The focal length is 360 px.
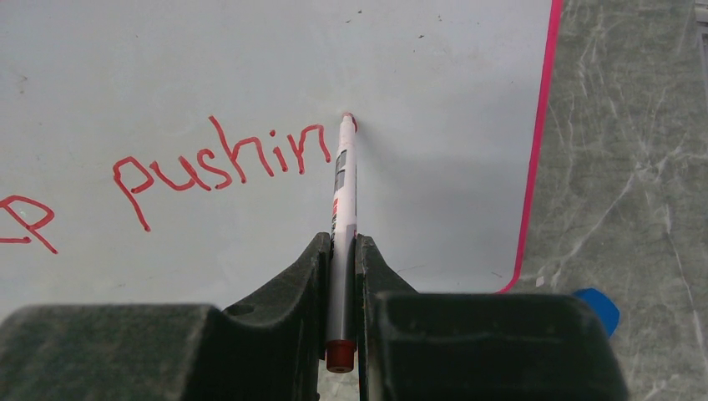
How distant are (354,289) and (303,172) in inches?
4.19

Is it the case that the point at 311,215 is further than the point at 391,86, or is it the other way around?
the point at 311,215

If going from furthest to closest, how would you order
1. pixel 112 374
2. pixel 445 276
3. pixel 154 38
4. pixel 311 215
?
pixel 445 276, pixel 311 215, pixel 154 38, pixel 112 374

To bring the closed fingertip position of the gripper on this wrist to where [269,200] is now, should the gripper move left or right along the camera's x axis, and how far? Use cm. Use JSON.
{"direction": "left", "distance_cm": 5.0}

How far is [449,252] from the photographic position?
11.20 inches

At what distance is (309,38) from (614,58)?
1.419 ft

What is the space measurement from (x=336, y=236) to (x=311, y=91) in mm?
83

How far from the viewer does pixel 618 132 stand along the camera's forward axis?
15.94 inches

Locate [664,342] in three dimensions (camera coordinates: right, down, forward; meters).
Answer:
(0.293, 0.139, 0.346)

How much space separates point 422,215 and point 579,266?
217 mm

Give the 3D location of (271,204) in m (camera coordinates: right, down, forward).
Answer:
(-0.055, 0.003, 0.221)

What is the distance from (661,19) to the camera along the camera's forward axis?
44.9 centimetres

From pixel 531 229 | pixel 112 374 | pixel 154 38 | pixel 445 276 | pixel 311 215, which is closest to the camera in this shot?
pixel 112 374

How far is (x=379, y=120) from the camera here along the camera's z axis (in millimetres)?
202

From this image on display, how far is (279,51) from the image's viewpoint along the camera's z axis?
0.169m

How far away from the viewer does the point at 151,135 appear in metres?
0.181

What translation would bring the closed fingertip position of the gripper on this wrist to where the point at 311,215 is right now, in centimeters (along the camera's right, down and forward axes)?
(-2.6, -0.8, 8.4)

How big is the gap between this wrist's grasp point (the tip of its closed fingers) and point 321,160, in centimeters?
7.5

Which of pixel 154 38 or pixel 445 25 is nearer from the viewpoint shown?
pixel 154 38

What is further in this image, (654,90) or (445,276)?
(654,90)

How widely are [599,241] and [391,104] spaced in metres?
0.304

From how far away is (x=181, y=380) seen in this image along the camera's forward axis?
3.3 centimetres

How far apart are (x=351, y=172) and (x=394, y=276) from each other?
77 millimetres

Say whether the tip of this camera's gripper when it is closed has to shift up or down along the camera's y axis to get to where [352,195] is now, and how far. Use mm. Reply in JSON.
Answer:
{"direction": "up", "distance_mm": 20}

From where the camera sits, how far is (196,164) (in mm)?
195

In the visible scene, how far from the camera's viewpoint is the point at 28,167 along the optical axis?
177mm

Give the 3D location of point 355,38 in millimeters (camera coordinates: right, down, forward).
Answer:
(-3, -76, 171)
